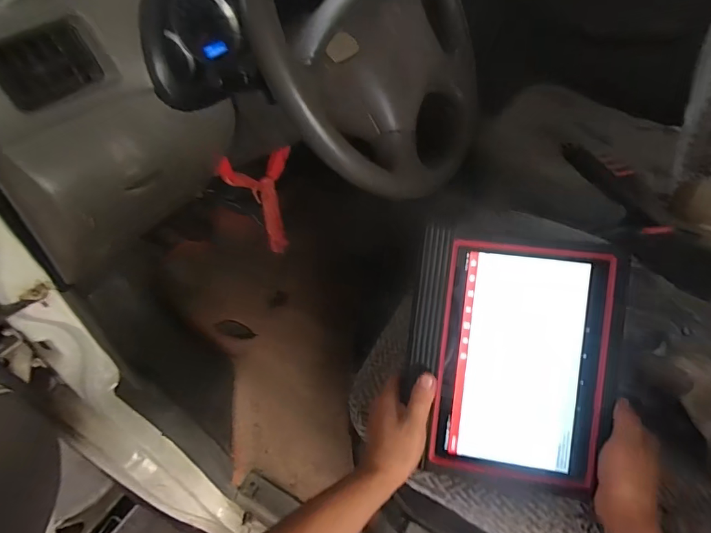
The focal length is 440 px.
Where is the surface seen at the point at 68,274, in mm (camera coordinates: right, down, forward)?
(-373, 11, 572)

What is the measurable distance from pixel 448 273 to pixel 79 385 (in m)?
0.604

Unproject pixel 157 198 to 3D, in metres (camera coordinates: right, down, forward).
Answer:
(-0.260, -0.090, 0.577)

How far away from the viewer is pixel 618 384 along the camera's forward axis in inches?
22.71

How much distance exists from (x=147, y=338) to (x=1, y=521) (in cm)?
34.8

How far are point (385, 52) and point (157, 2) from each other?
25.3cm

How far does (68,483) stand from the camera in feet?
3.675

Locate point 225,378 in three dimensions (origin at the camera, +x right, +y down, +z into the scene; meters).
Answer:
(-0.303, 0.262, 1.025)

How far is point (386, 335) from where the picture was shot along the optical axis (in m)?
0.635

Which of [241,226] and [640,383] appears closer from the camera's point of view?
[640,383]

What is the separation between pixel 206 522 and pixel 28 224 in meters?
0.606

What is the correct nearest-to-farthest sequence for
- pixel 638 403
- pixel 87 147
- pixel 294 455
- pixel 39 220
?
1. pixel 87 147
2. pixel 39 220
3. pixel 638 403
4. pixel 294 455

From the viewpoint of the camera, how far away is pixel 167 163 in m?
0.524

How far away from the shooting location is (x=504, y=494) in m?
0.491

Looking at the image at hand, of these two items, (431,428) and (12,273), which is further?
(12,273)

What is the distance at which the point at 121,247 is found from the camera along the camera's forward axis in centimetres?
65.0

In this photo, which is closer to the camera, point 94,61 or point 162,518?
point 94,61

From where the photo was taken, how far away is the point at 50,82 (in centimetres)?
43.2

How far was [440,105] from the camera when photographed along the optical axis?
1.913 ft

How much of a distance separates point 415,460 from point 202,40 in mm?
605

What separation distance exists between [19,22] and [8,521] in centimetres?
56.8

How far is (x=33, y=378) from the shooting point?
0.667 meters

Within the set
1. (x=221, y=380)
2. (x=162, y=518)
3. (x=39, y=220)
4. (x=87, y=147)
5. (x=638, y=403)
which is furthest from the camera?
(x=162, y=518)
